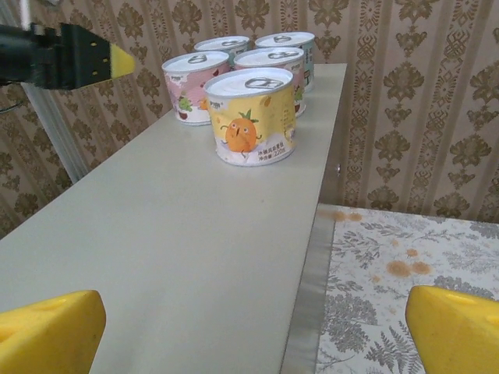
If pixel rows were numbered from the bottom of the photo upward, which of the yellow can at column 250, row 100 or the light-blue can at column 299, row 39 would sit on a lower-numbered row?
The yellow can.

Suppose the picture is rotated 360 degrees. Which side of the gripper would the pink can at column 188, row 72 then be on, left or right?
Left.

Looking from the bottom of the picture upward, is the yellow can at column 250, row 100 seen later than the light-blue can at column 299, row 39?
No.

